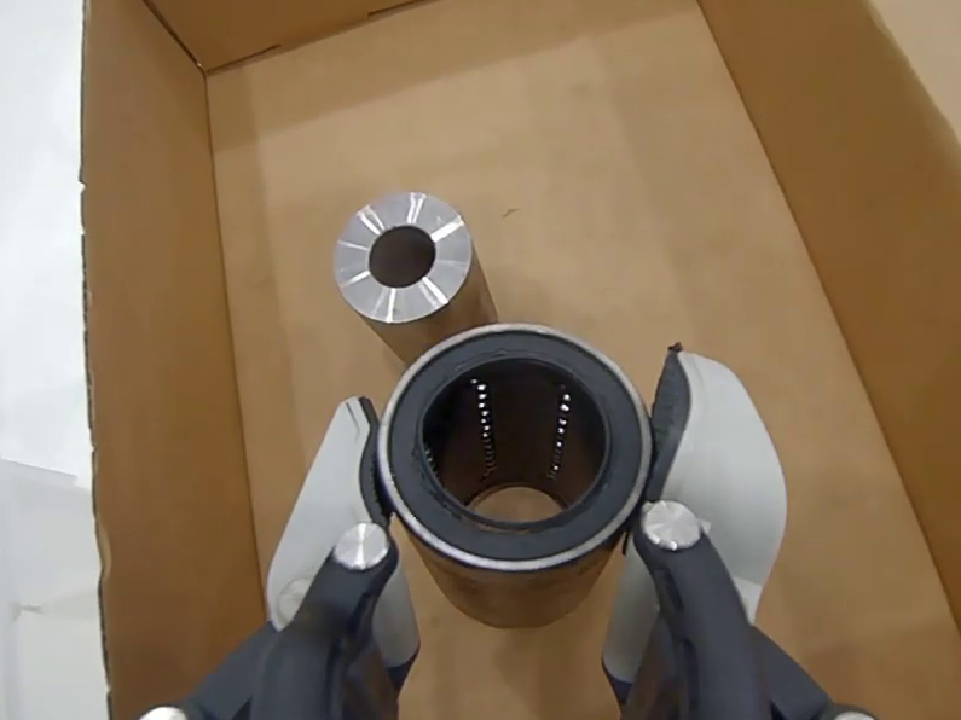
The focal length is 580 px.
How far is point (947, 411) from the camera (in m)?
0.145
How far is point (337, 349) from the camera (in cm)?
19.8
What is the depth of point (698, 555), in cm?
8.4
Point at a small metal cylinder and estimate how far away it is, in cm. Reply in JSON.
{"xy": [407, 270], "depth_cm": 15.8}
